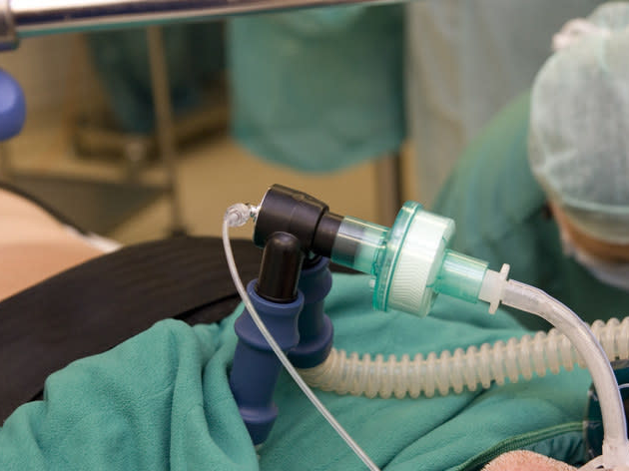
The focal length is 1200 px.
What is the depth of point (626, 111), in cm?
113.3
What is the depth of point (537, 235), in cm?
136.7
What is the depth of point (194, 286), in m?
0.95
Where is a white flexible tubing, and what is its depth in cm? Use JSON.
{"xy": [508, 358], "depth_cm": 87.9}
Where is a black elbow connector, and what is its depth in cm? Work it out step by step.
Position in the image: (297, 220)
Endpoints: (261, 207), (336, 234)
Size in pixels = √((336 − 261)² + (234 − 207)²) = 80 px
Physical size ≈ 5.2 cm
Depth = focal length × physical size / size in pixels = 1200 × 5.2 / 80 = 78.0 cm
